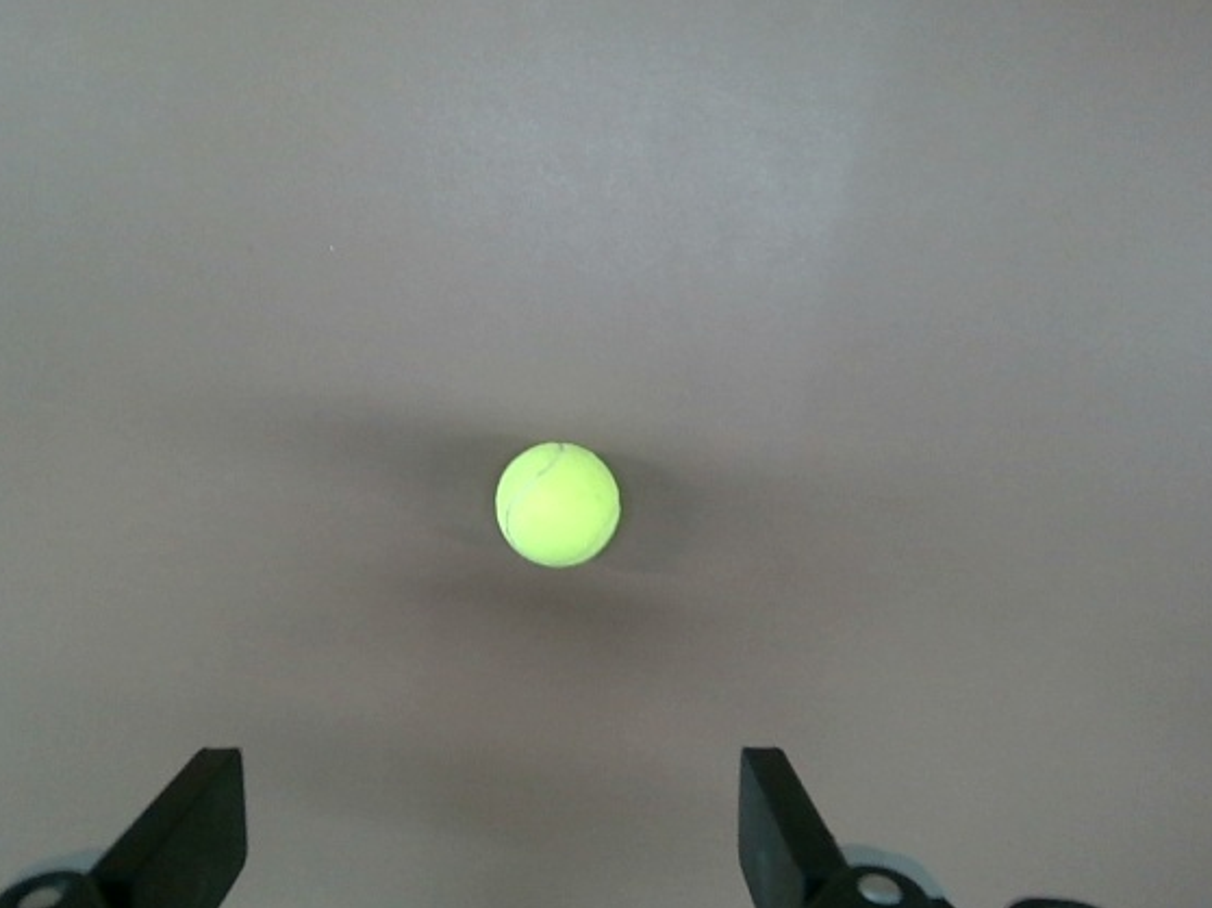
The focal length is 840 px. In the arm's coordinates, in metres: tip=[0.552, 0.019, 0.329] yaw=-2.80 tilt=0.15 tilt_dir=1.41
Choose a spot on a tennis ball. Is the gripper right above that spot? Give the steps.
Tennis ball: pixel (557, 494)
Spot straight below the gripper: (567, 441)
Offset right in the picture ~ -0.005 m
Offset up in the picture ~ -0.023 m
Picture right, in the arm's axes = (cos(yaw), sin(yaw)) = (cos(-2.80), sin(-2.80)) = (-0.942, -0.335)
Picture up, in the arm's axes = (-sin(yaw), cos(yaw)) = (0.335, -0.942)
Move = offset right * picture right + offset up * picture up = -0.005 * (-0.942, -0.335) + (-0.023) * (0.335, -0.942) = (-0.003, 0.023) m
Goal = tip + move = (0.552, 0.019) + (-0.003, 0.023) = (0.549, 0.042) m
Length of the move = sqrt((-0.003)**2 + 0.023**2) = 0.023 m
Lined up (within 0.02 m)? 0.023 >= 0.02, so no
